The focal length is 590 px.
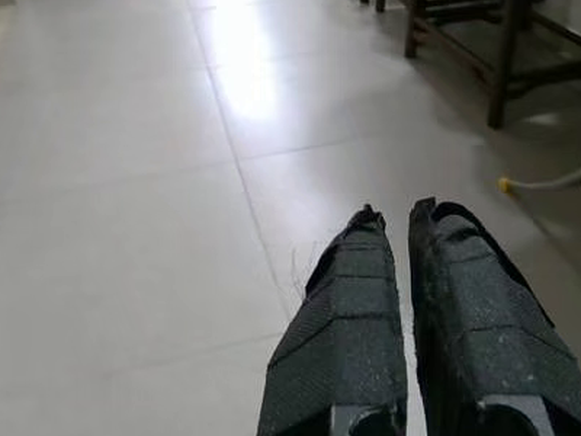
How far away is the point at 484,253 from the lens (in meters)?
0.08

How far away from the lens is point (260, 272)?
1246mm

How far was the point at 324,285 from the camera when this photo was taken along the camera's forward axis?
7.7 cm

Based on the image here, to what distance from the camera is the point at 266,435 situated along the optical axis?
0.216ft

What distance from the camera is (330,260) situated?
87 mm

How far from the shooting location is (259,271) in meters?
1.25

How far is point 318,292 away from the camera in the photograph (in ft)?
0.25
